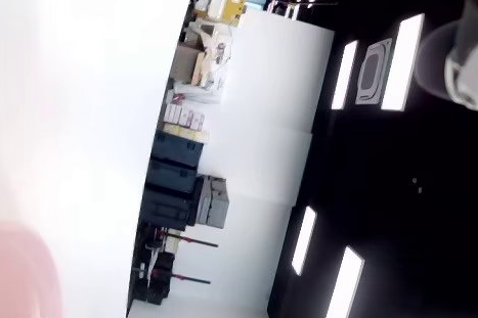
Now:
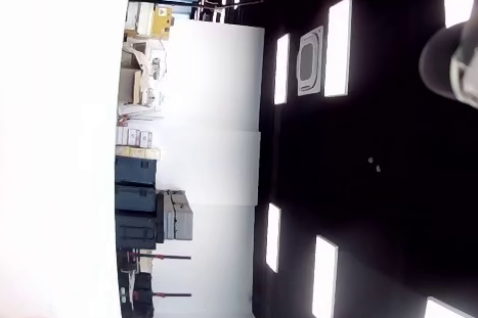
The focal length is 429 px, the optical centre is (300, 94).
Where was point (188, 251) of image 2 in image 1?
[217, 238]
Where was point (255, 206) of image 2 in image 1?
[293, 206]
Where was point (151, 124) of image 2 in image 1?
[206, 107]
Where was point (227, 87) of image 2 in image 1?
[287, 84]
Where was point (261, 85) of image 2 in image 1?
[322, 87]
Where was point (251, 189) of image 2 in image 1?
[292, 189]
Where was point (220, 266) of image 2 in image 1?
[246, 258]
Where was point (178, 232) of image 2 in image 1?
[211, 218]
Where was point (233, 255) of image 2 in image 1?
[261, 250]
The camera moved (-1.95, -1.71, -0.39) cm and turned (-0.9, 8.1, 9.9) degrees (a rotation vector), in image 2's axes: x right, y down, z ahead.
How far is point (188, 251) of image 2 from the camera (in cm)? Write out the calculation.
Match in image 1: (217, 238)
Lens distortion: too large to triangulate
Depth ≈ 439.9 cm
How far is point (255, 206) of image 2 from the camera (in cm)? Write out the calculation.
Match in image 1: (293, 206)
Lens distortion: small
Corrected for the turn = (293, 206) rotated by (0.9, -8.1, -9.9) degrees = (251, 205)
Shift in x = 251 − 255 = -4 px, too small to triangulate
Depth ≈ 460.2 cm
